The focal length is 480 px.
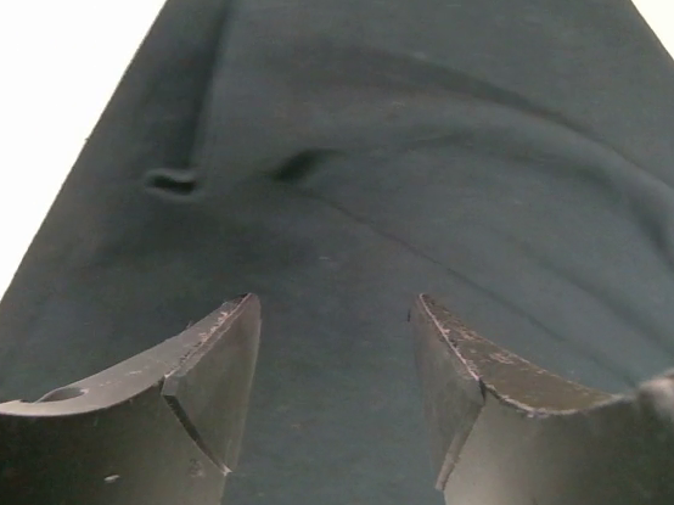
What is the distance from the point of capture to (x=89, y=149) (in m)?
0.15

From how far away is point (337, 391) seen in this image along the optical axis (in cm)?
21.7

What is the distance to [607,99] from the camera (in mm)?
215

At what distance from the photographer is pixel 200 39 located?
0.494 feet

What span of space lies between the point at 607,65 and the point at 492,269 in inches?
4.17

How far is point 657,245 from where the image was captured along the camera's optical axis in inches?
10.30

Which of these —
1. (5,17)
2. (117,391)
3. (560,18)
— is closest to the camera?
(117,391)

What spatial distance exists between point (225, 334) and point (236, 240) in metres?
0.06

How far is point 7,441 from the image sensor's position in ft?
0.16

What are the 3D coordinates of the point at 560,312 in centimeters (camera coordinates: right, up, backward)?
(12.1, -3.2, -25.3)

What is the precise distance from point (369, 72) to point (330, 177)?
0.134 feet

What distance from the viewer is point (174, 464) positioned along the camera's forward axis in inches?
3.59

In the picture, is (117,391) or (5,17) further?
(5,17)

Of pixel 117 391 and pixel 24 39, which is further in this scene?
pixel 24 39

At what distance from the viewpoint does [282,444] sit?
21.6 cm

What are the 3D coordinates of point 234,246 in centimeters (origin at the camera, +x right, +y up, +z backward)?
(-3.8, 0.2, -17.8)

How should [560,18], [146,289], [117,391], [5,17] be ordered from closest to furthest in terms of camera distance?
1. [117,391]
2. [5,17]
3. [146,289]
4. [560,18]

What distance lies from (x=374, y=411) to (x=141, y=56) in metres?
0.18

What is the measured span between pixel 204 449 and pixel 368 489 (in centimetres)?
16.4

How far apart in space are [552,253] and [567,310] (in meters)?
0.04

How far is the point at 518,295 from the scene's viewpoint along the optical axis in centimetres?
23.8

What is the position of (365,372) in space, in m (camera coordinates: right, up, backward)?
(0.013, -0.056, -0.220)

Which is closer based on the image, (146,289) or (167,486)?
(167,486)
